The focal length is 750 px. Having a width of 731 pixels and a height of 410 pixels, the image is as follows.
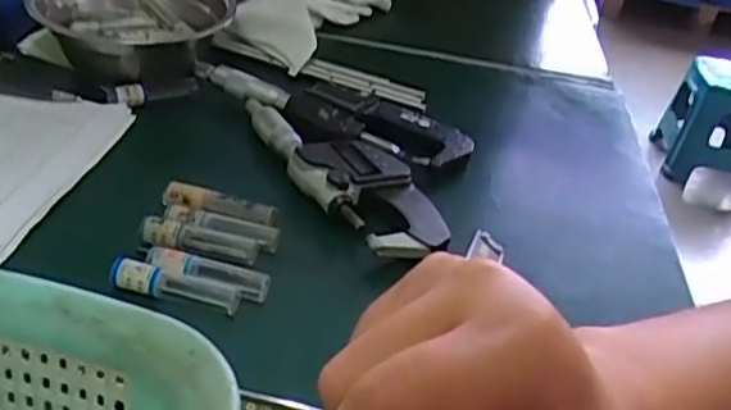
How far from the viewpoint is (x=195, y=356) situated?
21.2 cm

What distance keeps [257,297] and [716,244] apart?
2010 millimetres

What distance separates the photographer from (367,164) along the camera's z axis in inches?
15.74

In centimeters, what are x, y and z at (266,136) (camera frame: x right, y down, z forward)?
(-5.7, -4.0, 43.2)

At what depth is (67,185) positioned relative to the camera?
0.383 metres

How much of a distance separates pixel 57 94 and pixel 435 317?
33.7 cm

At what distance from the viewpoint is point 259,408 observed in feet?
0.935

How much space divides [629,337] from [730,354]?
0.047 m

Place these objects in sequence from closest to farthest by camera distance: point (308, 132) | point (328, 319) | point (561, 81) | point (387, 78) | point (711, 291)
point (328, 319), point (308, 132), point (387, 78), point (561, 81), point (711, 291)

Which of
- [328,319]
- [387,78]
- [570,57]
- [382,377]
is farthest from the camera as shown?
[570,57]

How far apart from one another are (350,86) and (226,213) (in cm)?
16.1

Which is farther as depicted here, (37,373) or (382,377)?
(37,373)

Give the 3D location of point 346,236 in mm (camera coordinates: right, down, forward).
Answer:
(-9, 16, 378)

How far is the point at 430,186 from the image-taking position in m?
0.440

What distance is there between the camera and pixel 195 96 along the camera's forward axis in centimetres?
46.9

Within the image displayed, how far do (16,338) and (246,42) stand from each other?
0.332 metres

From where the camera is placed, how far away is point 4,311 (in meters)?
0.219

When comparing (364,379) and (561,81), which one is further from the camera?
(561,81)

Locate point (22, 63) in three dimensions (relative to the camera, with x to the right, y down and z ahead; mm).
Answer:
(-218, -90, 473)

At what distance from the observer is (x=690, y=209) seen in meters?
2.023

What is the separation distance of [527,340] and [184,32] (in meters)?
0.383

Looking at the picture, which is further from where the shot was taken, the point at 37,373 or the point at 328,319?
the point at 328,319

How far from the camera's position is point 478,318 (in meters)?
0.171
